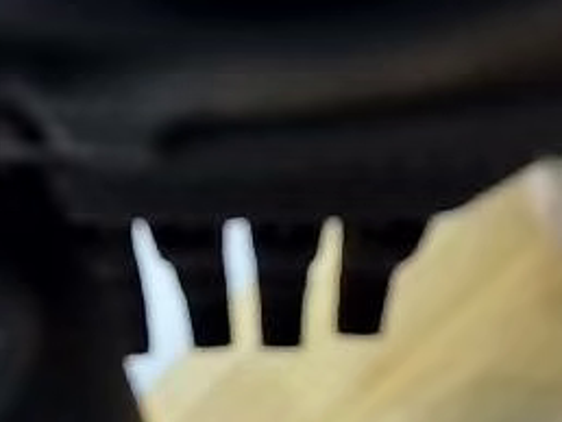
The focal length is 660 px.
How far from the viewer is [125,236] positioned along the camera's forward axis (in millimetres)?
102

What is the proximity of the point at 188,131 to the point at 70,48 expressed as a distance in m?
0.011

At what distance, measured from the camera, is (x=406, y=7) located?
48mm

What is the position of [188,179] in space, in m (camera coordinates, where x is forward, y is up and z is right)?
(0.060, 0.003, -0.008)

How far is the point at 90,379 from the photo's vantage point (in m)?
0.057

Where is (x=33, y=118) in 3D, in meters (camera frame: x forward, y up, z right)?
(0.052, 0.007, -0.019)

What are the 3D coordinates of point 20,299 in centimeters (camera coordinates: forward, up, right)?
(5.2, -0.7, -2.1)

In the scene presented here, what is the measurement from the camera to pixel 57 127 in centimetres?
5.2

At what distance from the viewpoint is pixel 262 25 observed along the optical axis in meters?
0.048

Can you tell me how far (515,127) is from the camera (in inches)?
2.28

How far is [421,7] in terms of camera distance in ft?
0.158

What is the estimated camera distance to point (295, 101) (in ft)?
0.172

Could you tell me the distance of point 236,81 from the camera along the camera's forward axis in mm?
50

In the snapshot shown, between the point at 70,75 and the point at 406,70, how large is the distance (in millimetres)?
24

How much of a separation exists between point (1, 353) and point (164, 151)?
0.021m

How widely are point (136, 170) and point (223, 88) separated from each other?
0.49 inches
